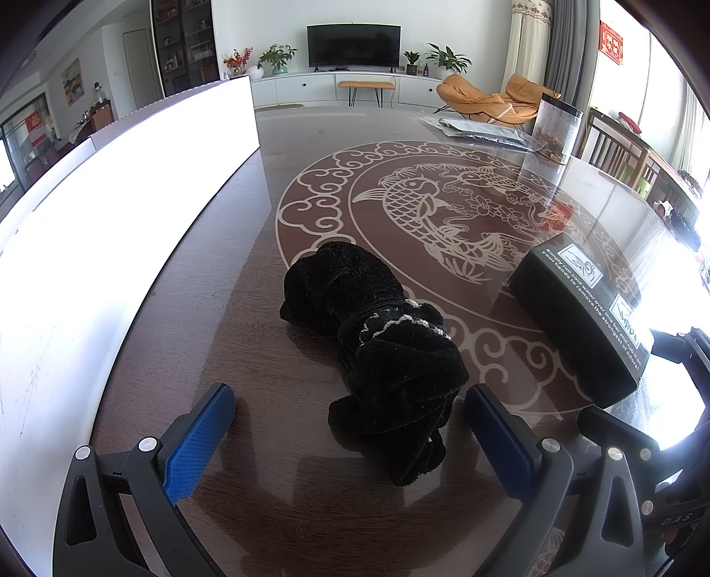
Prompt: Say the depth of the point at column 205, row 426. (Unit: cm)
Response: 8.2 centimetres

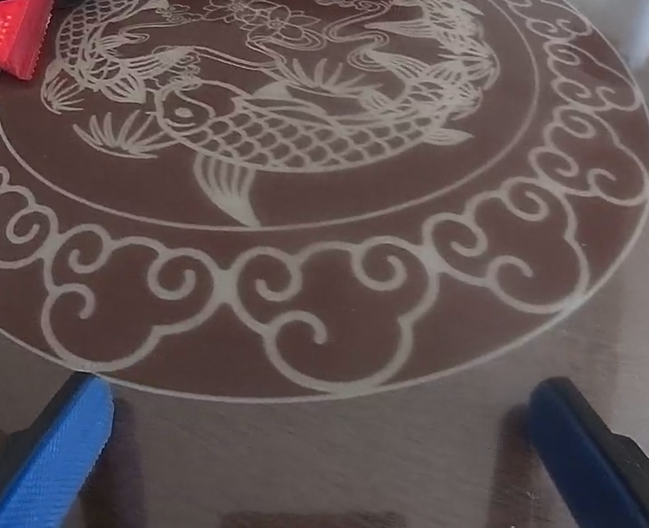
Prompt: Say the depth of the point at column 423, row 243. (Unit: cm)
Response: 14.3 centimetres

